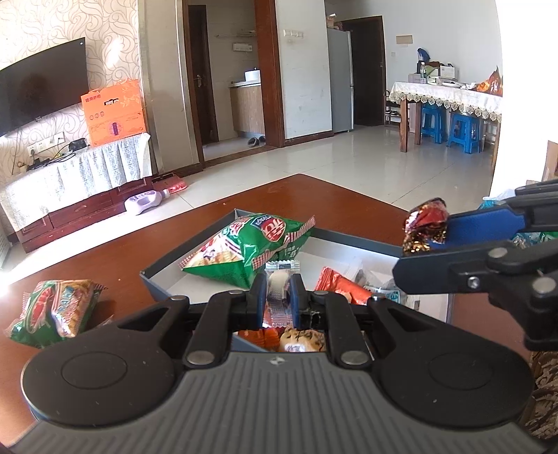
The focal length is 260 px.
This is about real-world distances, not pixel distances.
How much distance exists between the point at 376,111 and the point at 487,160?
7.534 ft

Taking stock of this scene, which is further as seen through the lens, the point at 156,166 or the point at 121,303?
the point at 156,166

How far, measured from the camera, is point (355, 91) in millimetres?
4146

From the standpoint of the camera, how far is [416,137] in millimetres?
2765

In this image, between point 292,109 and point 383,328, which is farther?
point 292,109

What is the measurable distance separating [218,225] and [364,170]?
6.043 ft

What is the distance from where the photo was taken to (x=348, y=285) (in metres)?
0.231

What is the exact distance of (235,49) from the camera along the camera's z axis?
3194 mm

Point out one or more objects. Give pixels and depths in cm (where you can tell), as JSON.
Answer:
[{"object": "small clear-wrapped candy", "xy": [279, 286]}, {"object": "orange packet", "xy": [342, 288]}, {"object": "grey tray", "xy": [195, 248]}, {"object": "big green chip bag", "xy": [244, 248], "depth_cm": 24.1}, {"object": "wooden table", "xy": [105, 258], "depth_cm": 35.1}]

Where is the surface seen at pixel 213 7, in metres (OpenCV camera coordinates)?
(-0.909, -2.977, 2.688)

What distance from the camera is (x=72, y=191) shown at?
1322 mm

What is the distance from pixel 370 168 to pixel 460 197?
79.5 centimetres

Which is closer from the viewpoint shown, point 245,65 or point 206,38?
point 206,38

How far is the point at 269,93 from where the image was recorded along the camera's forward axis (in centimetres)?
261.9

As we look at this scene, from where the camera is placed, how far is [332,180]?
5.979 ft

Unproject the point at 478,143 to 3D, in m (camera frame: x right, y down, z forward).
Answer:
(2.669, -0.993, 2.591)

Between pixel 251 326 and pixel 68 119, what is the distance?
2.245 meters

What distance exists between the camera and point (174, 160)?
212.1 cm
